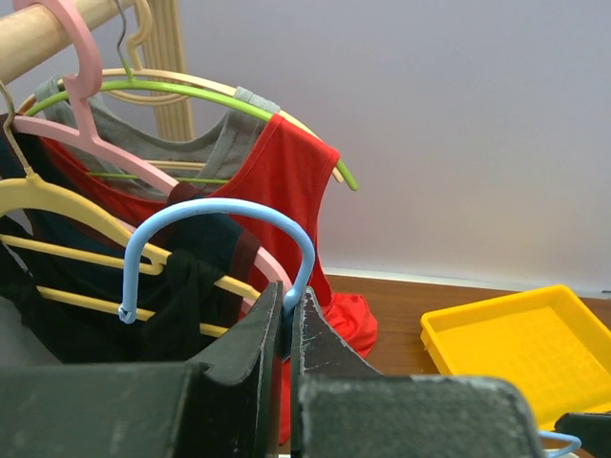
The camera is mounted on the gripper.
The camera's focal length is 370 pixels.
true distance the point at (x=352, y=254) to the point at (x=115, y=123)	567 mm
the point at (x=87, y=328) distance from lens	360 mm
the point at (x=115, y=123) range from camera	425 mm
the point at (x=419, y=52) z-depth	562 mm
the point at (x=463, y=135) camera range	652 mm
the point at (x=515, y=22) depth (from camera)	532 mm
